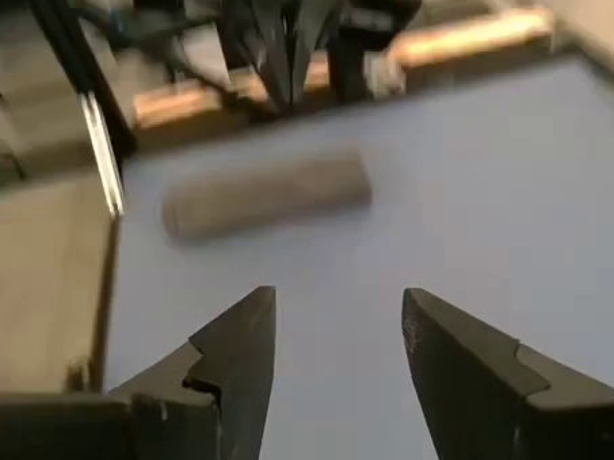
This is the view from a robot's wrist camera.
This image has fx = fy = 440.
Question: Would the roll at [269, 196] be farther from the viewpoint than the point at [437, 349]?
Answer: yep

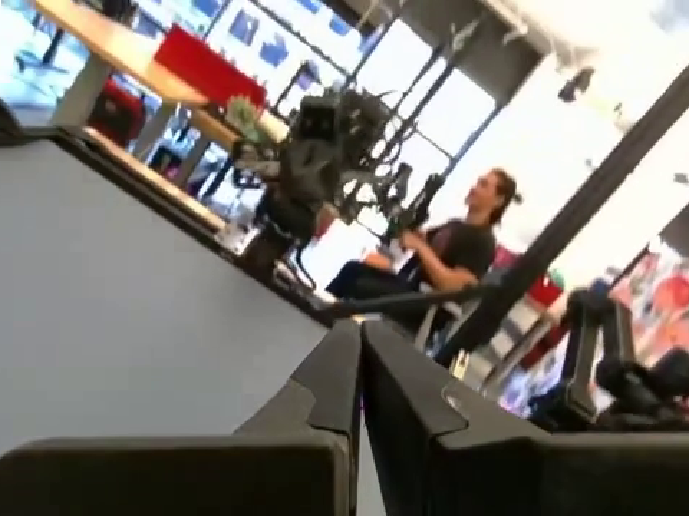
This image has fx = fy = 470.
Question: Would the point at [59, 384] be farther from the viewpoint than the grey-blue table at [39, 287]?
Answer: nope

